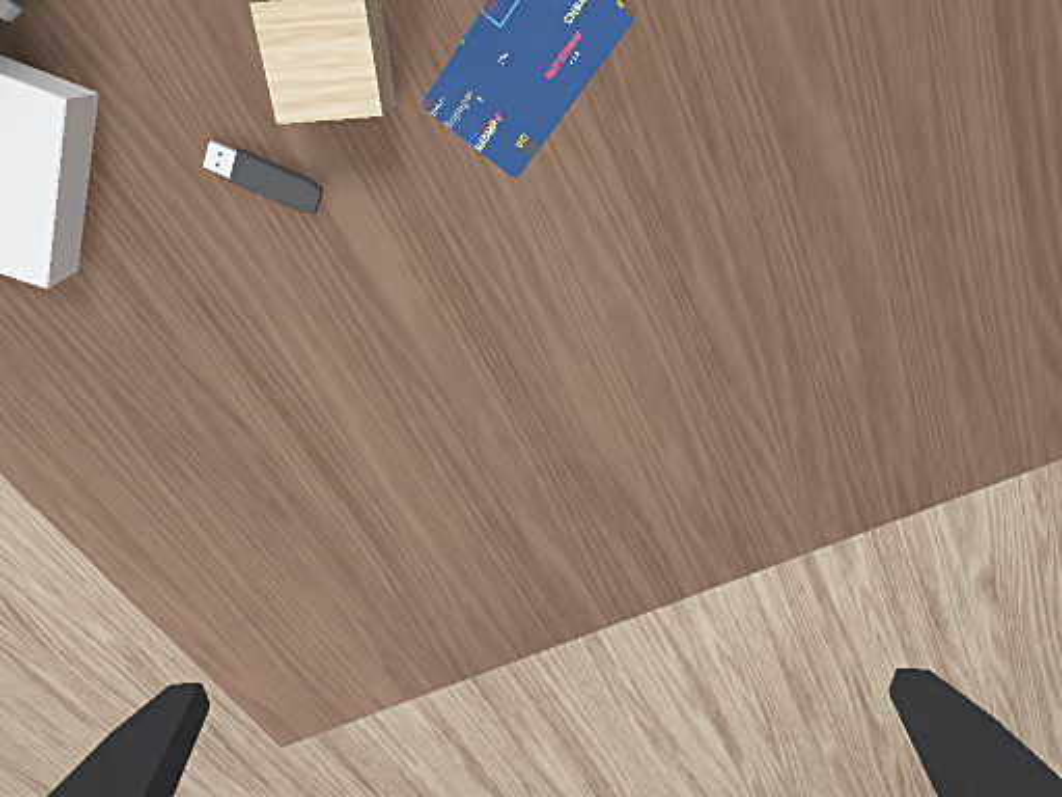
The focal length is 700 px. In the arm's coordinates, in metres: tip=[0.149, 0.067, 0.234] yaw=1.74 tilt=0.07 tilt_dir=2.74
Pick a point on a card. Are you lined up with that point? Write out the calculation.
Card: pixel (523, 73)
Where the gripper would land: (515, 229)
Error right in the image ~ 0.006 m
Error up in the image ~ 0.069 m
Image right, in the arm's axes = (cos(yaw), sin(yaw)) = (cos(1.74), sin(1.74)) = (-0.168, 0.986)
Image up, in the arm's axes = (-sin(yaw), cos(yaw)) = (-0.986, -0.168)
Move = error right * image right + error up * image up = 0.006 * (-0.168, 0.986) + 0.069 * (-0.986, -0.168) = (-0.069, -0.006) m
Goal = tip + move = (0.149, 0.067) + (-0.069, -0.006) = (0.080, 0.061) m
Distance to move = sqrt((-0.069)**2 + (-0.006)**2) = 0.069 m
Lined up (within 0.02 m)? 0.069 >= 0.02, so no
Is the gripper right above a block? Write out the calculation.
Block: pixel (324, 59)
Where the gripper would land: (515, 229)
Error right in the image ~ -0.071 m
Error up in the image ~ 0.079 m
Image right, in the arm's axes = (cos(yaw), sin(yaw)) = (cos(1.74), sin(1.74)) = (-0.168, 0.986)
Image up, in the arm's axes = (-sin(yaw), cos(yaw)) = (-0.986, -0.168)
Move = error right * image right + error up * image up = -0.071 * (-0.168, 0.986) + 0.079 * (-0.986, -0.168) = (-0.066, -0.083) m
Goal = tip + move = (0.149, 0.067) + (-0.066, -0.083) = (0.083, -0.016) m
Distance to move = sqrt((-0.066)**2 + (-0.083)**2) = 0.106 m
Lined up (within 0.02 m)? 0.106 >= 0.02, so no
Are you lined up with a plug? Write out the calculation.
Plug: pixel (264, 177)
Where the gripper would land: (515, 229)
Error right in the image ~ -0.114 m
Error up in the image ~ 0.030 m
Image right, in the arm's axes = (cos(yaw), sin(yaw)) = (cos(1.74), sin(1.74)) = (-0.168, 0.986)
Image up, in the arm's axes = (-sin(yaw), cos(yaw)) = (-0.986, -0.168)
Move = error right * image right + error up * image up = -0.114 * (-0.168, 0.986) + 0.030 * (-0.986, -0.168) = (-0.010, -0.117) m
Goal = tip + move = (0.149, 0.067) + (-0.010, -0.117) = (0.139, -0.050) m
Distance to move = sqrt((-0.010)**2 + (-0.117)**2) = 0.117 m
Lined up (within 0.02 m)? 0.117 >= 0.02, so no
